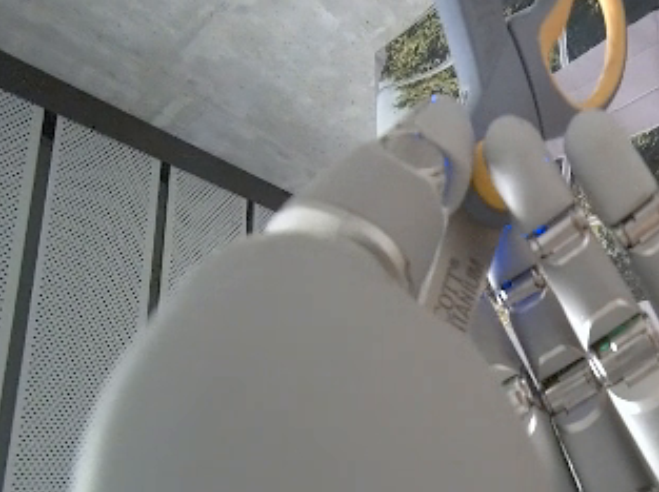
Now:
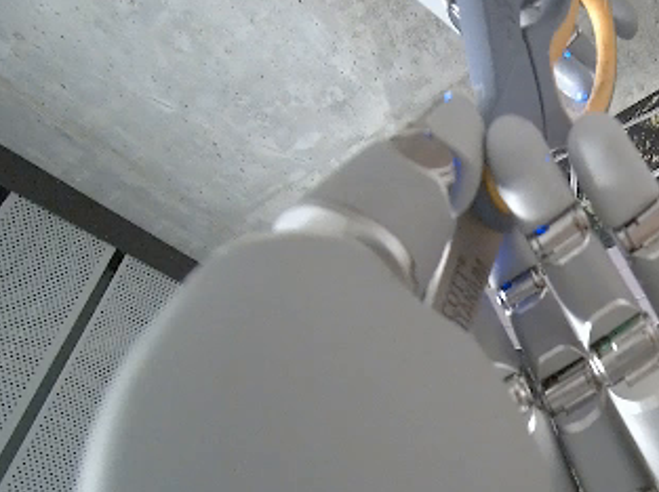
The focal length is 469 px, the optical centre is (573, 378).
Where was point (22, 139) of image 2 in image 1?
out of view
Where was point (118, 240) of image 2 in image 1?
[43, 96]
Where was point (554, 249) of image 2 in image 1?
moved
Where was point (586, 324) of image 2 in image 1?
moved
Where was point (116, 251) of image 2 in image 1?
[46, 110]
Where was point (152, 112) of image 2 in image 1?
out of view
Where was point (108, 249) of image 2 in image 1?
[35, 108]
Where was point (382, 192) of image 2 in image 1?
moved
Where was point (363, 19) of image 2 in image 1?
out of view
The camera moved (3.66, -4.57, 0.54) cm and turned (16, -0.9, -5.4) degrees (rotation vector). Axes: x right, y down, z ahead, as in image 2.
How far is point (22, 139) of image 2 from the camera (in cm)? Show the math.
In image 1: out of view, so can't triangulate
Depth ≈ 100.5 cm
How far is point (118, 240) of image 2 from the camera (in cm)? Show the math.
In image 1: (43, 96)
Lens distortion: small, but non-square pixels can throw off triangulation
Depth ≈ 114.5 cm
